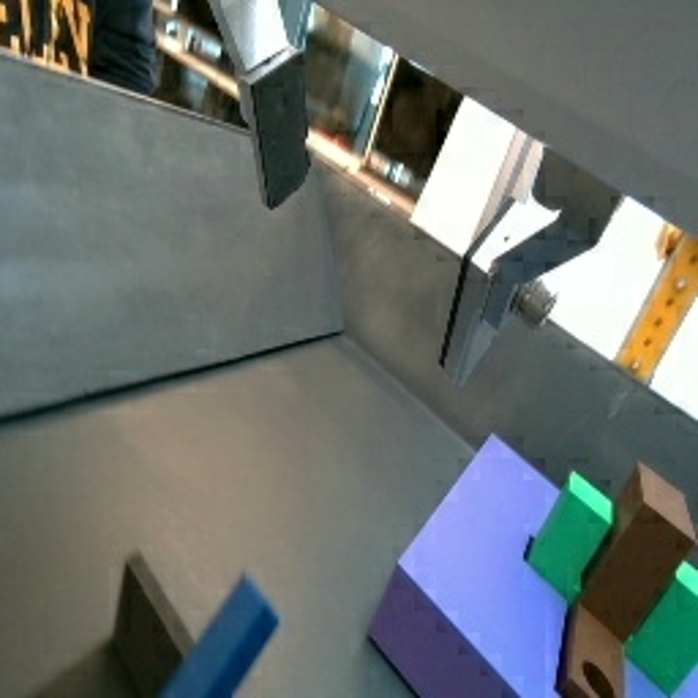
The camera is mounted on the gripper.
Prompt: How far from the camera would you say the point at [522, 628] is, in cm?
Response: It's about 26 centimeters away.

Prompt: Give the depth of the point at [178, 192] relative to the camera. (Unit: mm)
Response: It's 426 millimeters away.

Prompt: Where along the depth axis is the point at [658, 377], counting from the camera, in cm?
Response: It's 51 centimeters away.

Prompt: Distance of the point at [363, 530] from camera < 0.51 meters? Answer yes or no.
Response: yes

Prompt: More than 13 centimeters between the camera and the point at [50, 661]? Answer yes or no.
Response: yes

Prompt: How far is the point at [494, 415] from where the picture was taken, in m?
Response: Looks like 0.52 meters.

